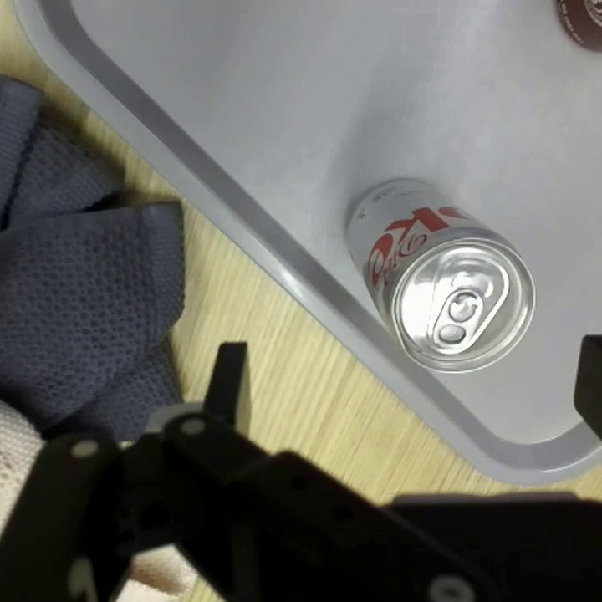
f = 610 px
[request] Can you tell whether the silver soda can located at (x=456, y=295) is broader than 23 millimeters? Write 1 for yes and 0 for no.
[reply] 1
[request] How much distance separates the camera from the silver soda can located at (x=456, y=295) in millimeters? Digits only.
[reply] 222
